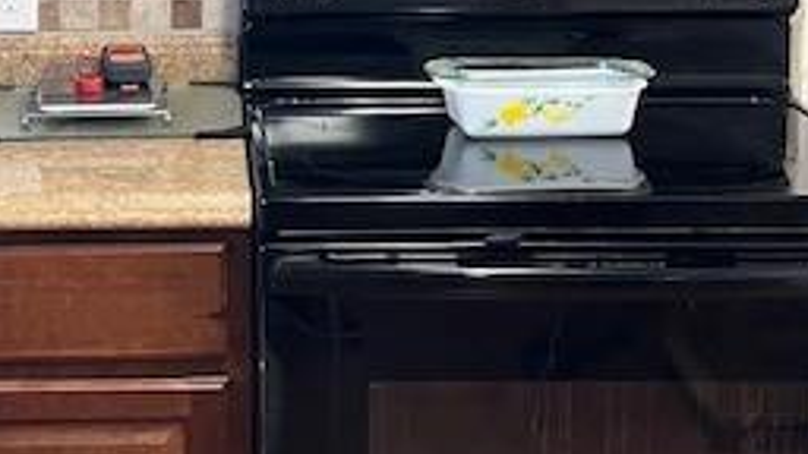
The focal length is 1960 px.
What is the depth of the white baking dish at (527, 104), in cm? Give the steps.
Opposite edges: (427, 75), (654, 75)
True size ≈ 28.4 cm
Apparent size = 654 - 427 = 227 px
Distance from the camera = focal length · true size / apparent size = 1960 · 28.4 / 227 = 245.2 cm
